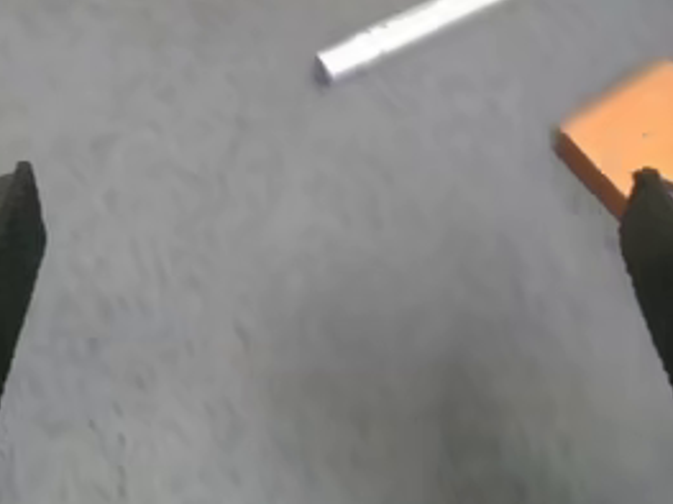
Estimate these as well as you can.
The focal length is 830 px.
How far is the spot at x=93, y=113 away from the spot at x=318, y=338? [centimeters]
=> A string stretched from the spot at x=93, y=113 to the spot at x=318, y=338 would measure 17.4 cm.
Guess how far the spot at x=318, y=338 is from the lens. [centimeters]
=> The range from the camera to the spot at x=318, y=338 is 39.2 cm.
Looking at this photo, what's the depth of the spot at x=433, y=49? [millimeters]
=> The estimated depth of the spot at x=433, y=49 from the camera is 465 mm.
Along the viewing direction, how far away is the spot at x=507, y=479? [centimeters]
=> Relative to the camera, the spot at x=507, y=479 sits at a depth of 37.0 cm.
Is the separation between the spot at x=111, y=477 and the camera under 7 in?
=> nope
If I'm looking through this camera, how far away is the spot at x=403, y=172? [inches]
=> Along the camera's viewing axis, the spot at x=403, y=172 is 17.0 in out.
